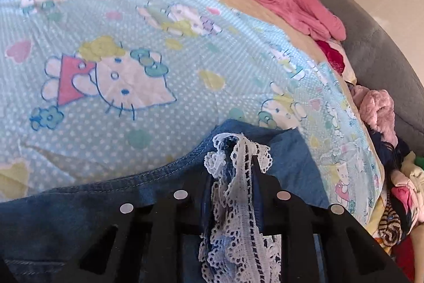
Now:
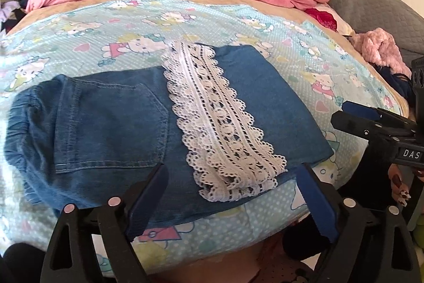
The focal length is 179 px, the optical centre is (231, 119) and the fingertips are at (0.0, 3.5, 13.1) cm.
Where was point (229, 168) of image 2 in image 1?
out of view
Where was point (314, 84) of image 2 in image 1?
[337, 185]
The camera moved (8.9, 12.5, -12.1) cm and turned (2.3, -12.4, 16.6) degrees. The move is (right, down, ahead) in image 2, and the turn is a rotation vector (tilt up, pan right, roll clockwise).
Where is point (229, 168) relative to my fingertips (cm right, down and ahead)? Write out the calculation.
Match in image 1: out of view, so can't triangulate
Estimated depth ≈ 14.1 cm
Right of the camera ≈ -0.1 cm
Down from the camera ≈ 4.0 cm
Offset = (right, down, depth) − fingertips = (-0.1, 4.0, 14.1) − (0.0, 3.5, 13.1) = (-0.1, 0.5, 1.0) cm
If I closed now, would that point be between the fingertips? maybe
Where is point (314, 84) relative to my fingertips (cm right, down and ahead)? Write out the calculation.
Match in image 1: (337, 185)
Lens distortion: too large to triangulate
Estimated depth ≈ 31.8 cm
Right of the camera ≈ 16.3 cm
Down from the camera ≈ -6.8 cm
Offset = (right, down, depth) − fingertips = (16.3, -6.8, 31.8) − (0.0, 3.5, 13.1) = (16.3, -10.3, 18.7) cm
If I closed now, would that point be between the fingertips? no
